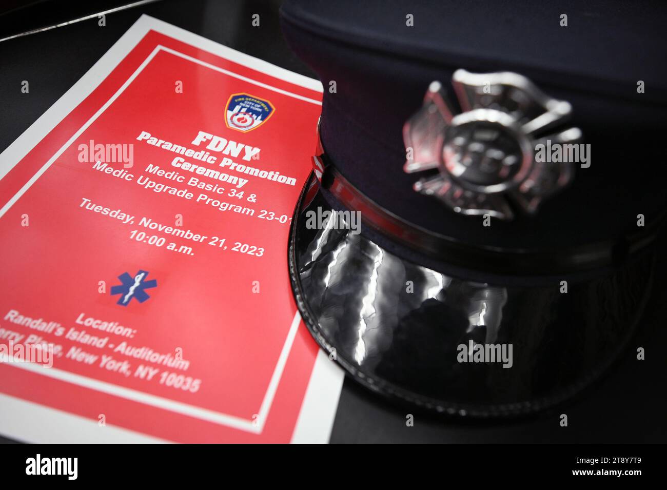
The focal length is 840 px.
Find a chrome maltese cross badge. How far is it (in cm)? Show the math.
Position in the image: (488, 144)
Opposite edges: (406, 142), (580, 138)
Apparent span = √((580 - 406)² + (142 - 138)²) = 174 px
Real span ≈ 6.5 cm
Depth = focal length · real span / apparent span = 840 · 6.5 / 174 = 31.4 cm
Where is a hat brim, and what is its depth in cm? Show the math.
Position in the image: (453, 314)
Opposite edges: (293, 290), (622, 351)
Apparent span = √((622 - 293)² + (351 - 290)²) = 335 px
Real span ≈ 15.6 cm
Depth = focal length · real span / apparent span = 840 · 15.6 / 335 = 39.1 cm
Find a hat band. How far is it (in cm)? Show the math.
Position in the image: (477, 252)
Opposite edges: (322, 188), (622, 262)
Apparent span = √((622 - 322)² + (262 - 188)²) = 309 px
Real span ≈ 13.5 cm
Depth = focal length · real span / apparent span = 840 · 13.5 / 309 = 36.7 cm
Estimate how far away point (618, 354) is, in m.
0.411
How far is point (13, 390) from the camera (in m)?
0.378
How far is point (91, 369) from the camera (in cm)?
38.6
